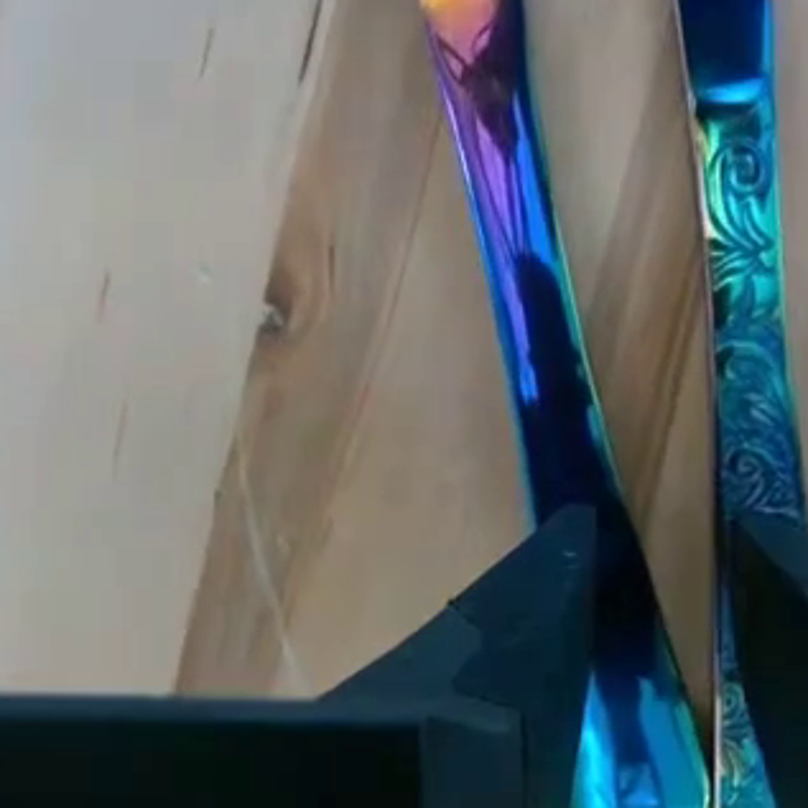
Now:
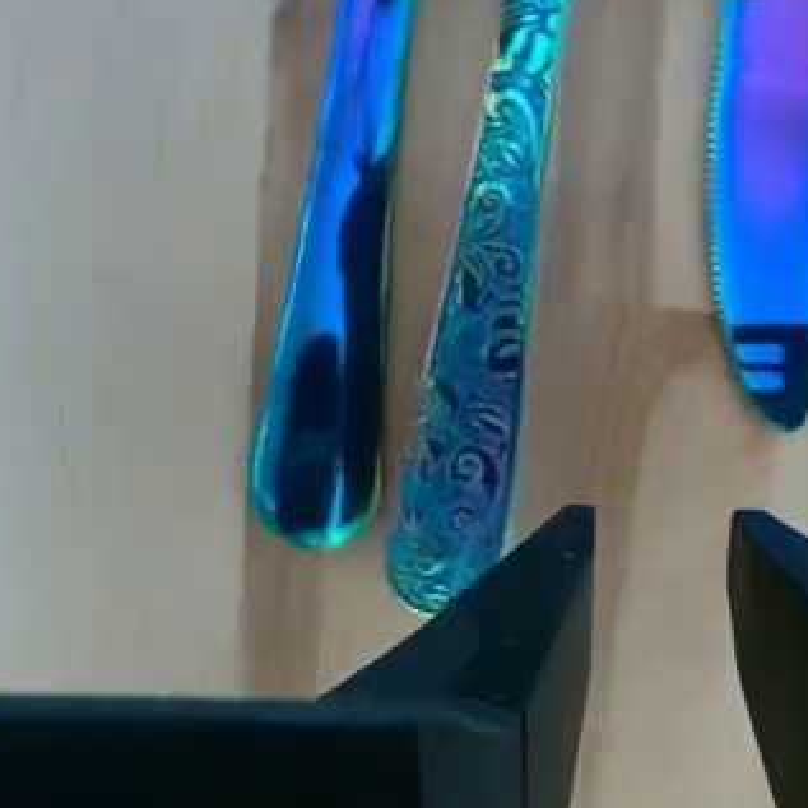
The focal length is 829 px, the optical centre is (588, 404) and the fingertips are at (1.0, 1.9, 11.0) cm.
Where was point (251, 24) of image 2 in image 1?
[236, 332]
